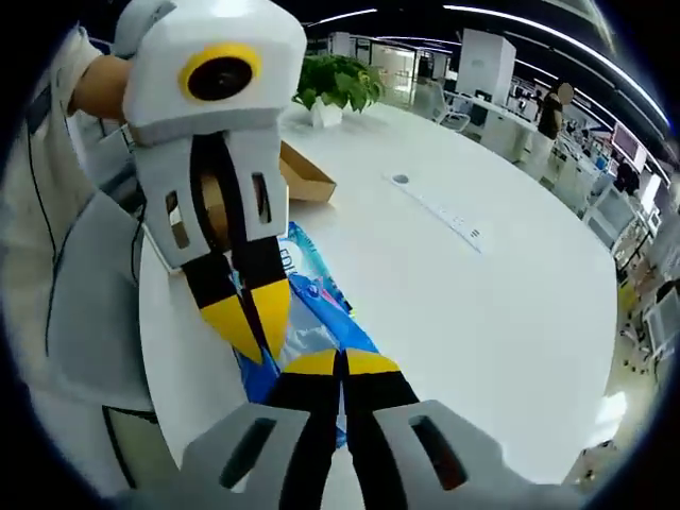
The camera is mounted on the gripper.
Input: Does the blue soft pack located at <308, 319> or the potted plant located at <338, 85> sit farther from the camera?
A. the potted plant
B. the blue soft pack
Output: A
Input: Work out how far the grey strip located at <441, 218> is from the camera's viewpoint.
A. 40.0 cm
B. 69.7 cm
Output: A
Input: What's the range from the camera to the spot at pixel <424, 368>?
A. 31.9 cm
B. 64.3 cm
C. 45.3 cm
D. 22.5 cm
Output: D
Input: Pick the farther one: the desk located at <478, 307> or the spot at pixel <432, 142>.
A. the desk located at <478, 307>
B. the spot at pixel <432, 142>
Output: B
